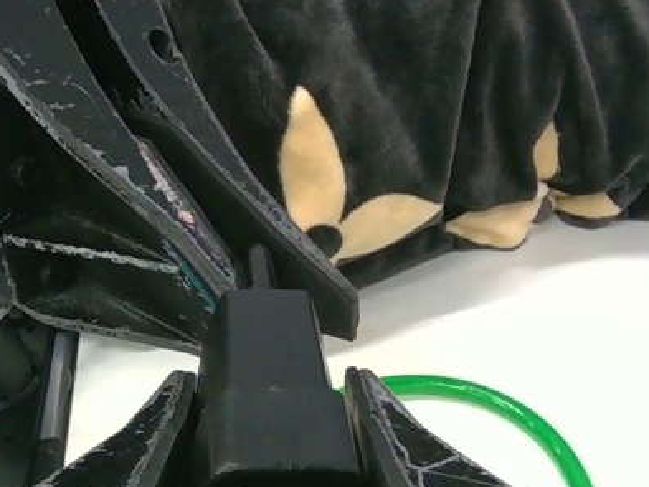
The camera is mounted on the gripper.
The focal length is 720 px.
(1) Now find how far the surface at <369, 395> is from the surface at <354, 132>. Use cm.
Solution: Estimated: 32.5 centimetres.
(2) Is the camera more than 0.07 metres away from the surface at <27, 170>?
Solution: yes
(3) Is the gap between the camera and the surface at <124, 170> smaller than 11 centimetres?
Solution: no
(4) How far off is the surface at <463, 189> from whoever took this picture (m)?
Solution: That's 0.484 metres.
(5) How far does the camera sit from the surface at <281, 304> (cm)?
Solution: I'd estimate 13.0 centimetres.
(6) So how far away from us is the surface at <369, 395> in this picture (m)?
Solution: Maybe 0.123 metres.
